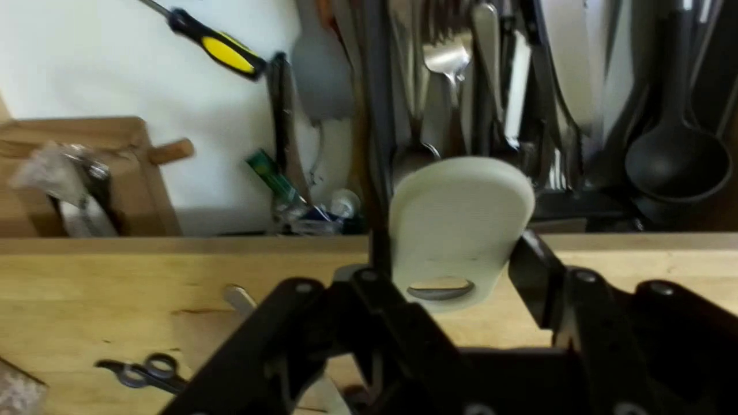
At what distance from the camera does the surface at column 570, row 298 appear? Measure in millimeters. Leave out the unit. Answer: 110
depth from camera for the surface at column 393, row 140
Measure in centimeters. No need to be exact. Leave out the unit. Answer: 46
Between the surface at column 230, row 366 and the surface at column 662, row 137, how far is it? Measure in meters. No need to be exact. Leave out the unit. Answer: 0.46
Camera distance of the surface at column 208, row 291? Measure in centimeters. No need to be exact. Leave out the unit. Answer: 34
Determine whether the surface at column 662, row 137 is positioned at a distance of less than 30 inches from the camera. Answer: yes
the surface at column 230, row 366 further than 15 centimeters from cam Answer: no
